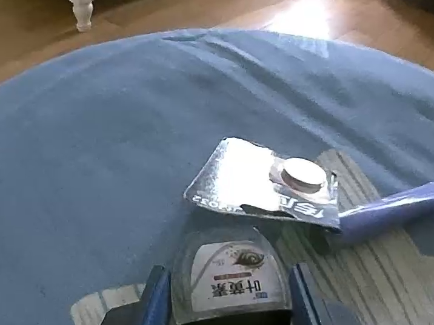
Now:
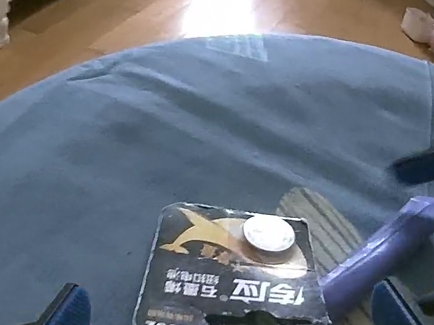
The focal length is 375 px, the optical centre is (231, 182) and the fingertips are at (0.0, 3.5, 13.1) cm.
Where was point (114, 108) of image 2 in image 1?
[196, 63]
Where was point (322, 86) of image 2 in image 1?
[370, 84]
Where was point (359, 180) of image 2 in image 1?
[387, 157]
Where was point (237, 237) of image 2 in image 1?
[278, 169]
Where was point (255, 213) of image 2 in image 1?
[296, 157]
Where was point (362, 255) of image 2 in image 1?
[378, 207]
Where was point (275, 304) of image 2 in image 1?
[299, 212]
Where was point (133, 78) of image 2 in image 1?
[214, 47]
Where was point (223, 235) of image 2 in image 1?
[268, 164]
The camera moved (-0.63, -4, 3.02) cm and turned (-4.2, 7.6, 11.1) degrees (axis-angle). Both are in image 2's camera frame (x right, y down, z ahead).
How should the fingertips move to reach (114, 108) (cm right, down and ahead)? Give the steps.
In image 1: (196, 63)
Lens distortion: small
Corrected for the turn = (196, 63) rotated by (4.2, -7.6, -11.1) degrees = (117, 43)
Disparity in y = 43 - 108 = -65 px
Pixels from centre = 43 - 182 = -139 px
Depth = (focal length * move down - pixels from centre * move ahead) / disparity = (375 * (-4) - (-139) * 3.02) / (-65) = (-1500 - (-419.78)) / (-65) = -1080.22 / (-65) = 16.6 cm
Right of the camera ~ -5.4 cm
Down from the camera ~ -3.5 cm
From the fingertips = (right, down, depth) - fingertips = (-5.4, -3.5, 16.6) - (0.0, 3.5, 13.1) = (-5.4, -7.0, 3.5) cm
Between the fingers? no
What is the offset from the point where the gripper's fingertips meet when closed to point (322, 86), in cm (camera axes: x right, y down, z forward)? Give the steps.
In image 1: (370, 84)
Lens distortion: too large to triangulate
Depth ~ 19.9 cm
Right of the camera ~ 5.0 cm
Down from the camera ~ -5.4 cm
From the fingertips = (right, down, depth) - fingertips = (5.0, -5.4, 19.9) - (0.0, 3.5, 13.1) = (5.0, -8.9, 6.8) cm
Between the fingers? no
